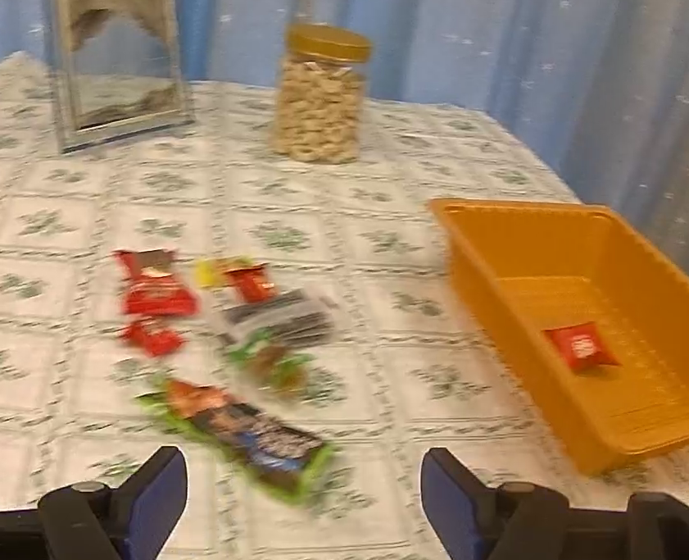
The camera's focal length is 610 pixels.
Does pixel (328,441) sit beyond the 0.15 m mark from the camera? Yes
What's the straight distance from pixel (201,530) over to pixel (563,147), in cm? ~106.7 cm
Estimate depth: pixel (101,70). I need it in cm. That's 57.1 cm.
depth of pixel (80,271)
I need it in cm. Depth: 43.1 cm.
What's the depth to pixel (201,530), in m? Its depth is about 0.280 m.
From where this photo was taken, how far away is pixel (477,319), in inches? Roughly 18.4 in from the viewpoint.
